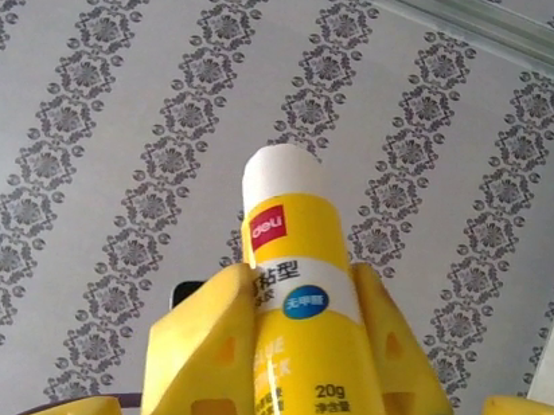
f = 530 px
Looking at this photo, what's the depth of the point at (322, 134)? about 66 centimetres
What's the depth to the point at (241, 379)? about 11 centimetres
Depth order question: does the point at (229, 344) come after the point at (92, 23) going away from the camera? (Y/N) N
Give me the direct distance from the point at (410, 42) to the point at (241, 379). about 64 centimetres
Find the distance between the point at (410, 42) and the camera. about 67 centimetres
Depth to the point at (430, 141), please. about 66 centimetres
